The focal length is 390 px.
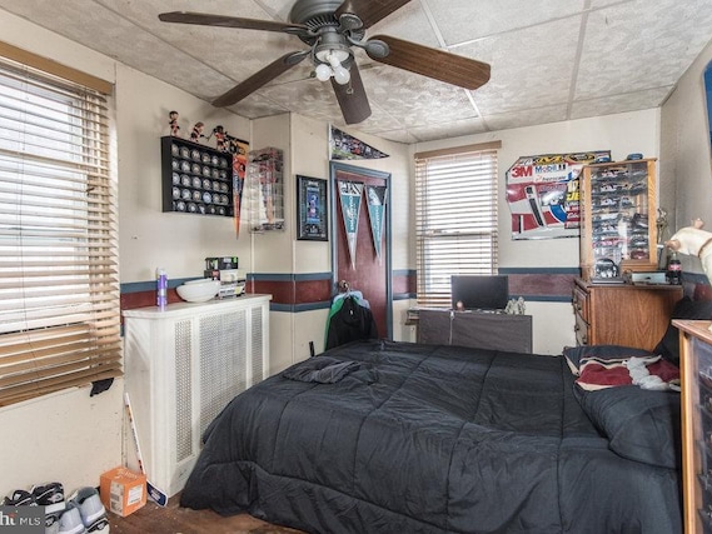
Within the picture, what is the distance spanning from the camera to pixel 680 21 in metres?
1.99

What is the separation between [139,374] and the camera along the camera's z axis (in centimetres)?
228

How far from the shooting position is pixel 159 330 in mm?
2213

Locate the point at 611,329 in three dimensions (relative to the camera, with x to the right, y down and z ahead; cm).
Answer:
(168, 41, 256)

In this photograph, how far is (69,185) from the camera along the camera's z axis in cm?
218

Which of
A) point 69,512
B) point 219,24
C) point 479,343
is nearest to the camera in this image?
point 219,24

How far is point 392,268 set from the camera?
4.18 m

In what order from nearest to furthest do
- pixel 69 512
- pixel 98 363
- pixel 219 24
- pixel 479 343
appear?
pixel 219 24
pixel 69 512
pixel 98 363
pixel 479 343

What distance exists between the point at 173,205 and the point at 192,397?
122 centimetres

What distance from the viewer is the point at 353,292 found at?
3608mm

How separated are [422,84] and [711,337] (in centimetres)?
226

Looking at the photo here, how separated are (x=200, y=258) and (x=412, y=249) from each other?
7.44 ft

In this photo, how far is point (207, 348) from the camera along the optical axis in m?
2.50

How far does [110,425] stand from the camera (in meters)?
2.32

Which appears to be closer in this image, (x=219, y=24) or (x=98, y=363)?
(x=219, y=24)

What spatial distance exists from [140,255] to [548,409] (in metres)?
2.45

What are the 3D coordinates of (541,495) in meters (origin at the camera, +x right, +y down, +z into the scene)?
(0.63, 0.78, 1.34)

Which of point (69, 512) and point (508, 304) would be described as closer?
point (69, 512)

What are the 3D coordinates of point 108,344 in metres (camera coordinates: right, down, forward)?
(-1.43, 0.45, 2.28)

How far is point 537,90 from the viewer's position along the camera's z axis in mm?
2846

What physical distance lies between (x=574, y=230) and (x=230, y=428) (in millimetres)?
3245

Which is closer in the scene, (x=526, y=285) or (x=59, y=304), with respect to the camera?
(x=59, y=304)

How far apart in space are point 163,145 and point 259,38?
1.00 m
